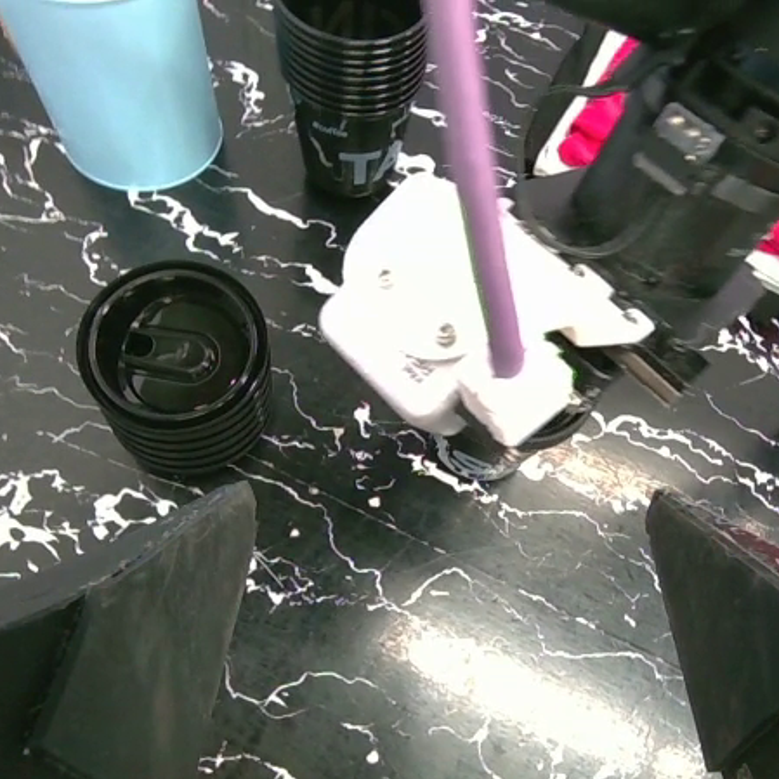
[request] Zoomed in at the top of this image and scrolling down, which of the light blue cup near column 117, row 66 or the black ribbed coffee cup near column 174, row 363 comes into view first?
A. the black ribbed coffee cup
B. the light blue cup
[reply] B
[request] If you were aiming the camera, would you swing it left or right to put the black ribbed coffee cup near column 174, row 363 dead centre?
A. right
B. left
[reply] B
